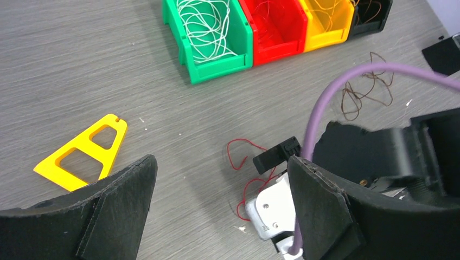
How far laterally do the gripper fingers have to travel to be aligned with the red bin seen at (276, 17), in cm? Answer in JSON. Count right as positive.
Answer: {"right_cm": 10.5}
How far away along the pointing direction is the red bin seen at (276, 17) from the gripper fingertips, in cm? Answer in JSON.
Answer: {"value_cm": 42.3}
